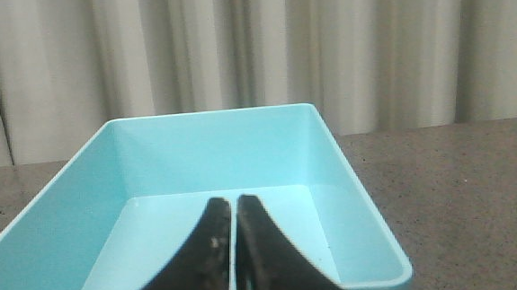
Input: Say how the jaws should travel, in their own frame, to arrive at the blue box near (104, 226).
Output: 123 millimeters to the left / 184 millimeters down / 291 millimeters forward.
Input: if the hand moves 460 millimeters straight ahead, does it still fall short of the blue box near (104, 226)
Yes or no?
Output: No.
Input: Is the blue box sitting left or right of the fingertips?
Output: Left.
